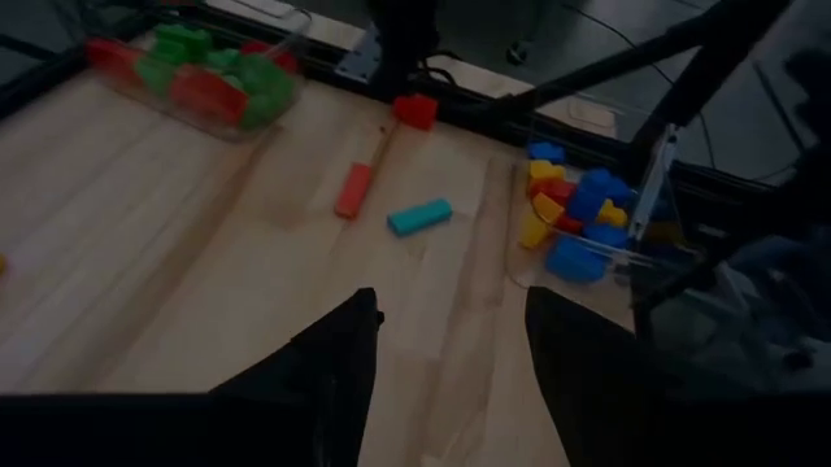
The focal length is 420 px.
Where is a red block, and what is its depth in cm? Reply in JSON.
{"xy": [417, 108], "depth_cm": 57.4}
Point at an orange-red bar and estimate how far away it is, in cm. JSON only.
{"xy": [356, 187], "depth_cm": 47.9}
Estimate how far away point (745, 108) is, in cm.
262.7
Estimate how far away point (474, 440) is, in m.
0.349
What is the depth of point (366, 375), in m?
0.093
